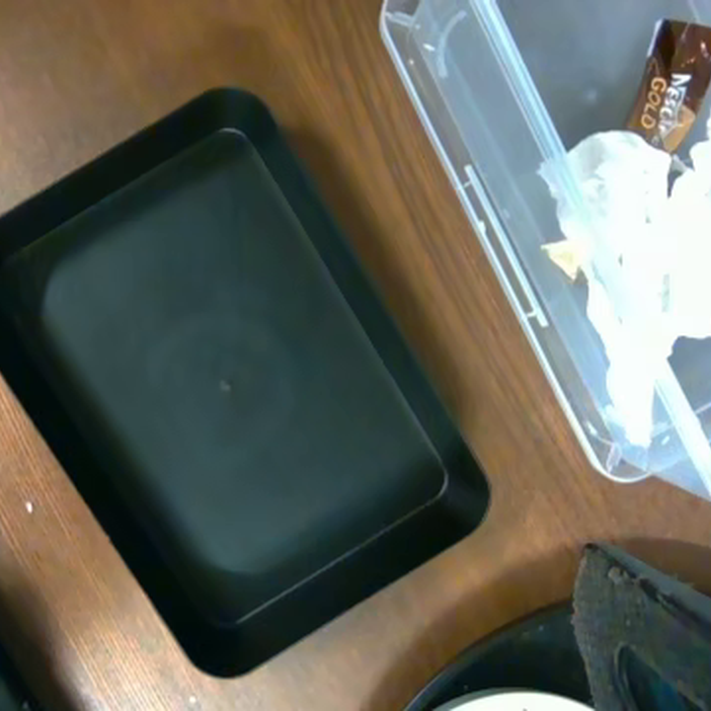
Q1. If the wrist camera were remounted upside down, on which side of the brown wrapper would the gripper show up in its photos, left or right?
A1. right

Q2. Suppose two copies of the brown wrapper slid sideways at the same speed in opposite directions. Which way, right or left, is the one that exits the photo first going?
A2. right

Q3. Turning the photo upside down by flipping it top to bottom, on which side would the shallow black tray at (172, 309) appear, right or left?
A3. left

